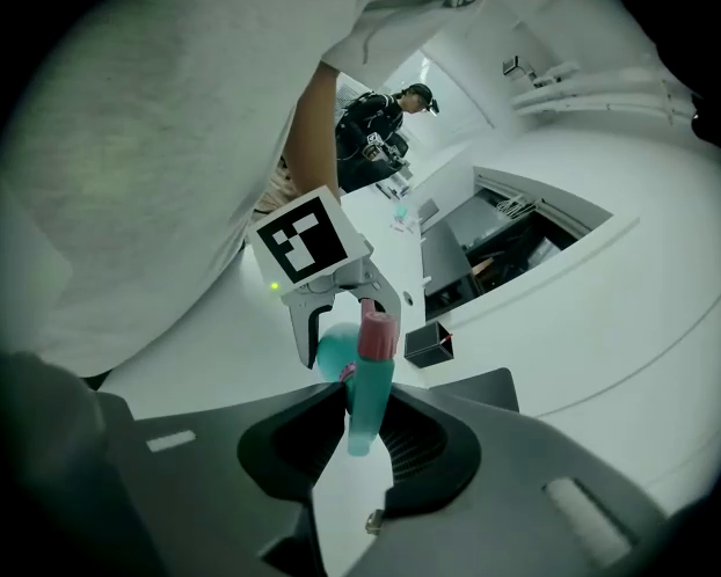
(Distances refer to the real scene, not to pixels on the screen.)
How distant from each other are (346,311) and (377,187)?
122.4cm

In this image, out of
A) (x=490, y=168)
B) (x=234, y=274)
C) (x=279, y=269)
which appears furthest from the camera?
(x=490, y=168)

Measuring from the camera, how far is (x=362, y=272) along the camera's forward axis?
5.91 inches

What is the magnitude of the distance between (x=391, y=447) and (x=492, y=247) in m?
1.61

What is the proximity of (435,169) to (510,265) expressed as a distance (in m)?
1.62

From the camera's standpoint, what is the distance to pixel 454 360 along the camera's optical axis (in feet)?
2.15

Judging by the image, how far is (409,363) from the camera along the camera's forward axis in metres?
0.48

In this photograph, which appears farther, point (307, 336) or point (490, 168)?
point (490, 168)

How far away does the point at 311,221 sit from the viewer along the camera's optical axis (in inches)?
4.79

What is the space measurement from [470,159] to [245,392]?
2.84m

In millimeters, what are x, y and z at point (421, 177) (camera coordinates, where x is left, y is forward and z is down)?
(-839, 2122, -1542)

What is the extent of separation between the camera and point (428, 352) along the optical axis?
435mm

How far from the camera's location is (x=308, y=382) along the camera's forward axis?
0.27 metres

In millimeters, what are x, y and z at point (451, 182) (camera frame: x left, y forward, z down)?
(-1218, 1986, -1433)

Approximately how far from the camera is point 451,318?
2.564ft

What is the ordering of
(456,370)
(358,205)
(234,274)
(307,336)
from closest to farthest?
1. (307,336)
2. (234,274)
3. (456,370)
4. (358,205)

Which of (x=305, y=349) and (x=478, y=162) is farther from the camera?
(x=478, y=162)

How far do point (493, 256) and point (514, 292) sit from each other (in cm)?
84.4

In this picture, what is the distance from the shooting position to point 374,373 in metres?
0.08

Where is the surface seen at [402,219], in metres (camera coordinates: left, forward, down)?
(-0.314, 1.235, -0.516)

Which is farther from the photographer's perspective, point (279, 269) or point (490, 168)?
point (490, 168)

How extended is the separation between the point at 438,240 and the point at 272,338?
1066mm

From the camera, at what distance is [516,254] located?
1098 mm
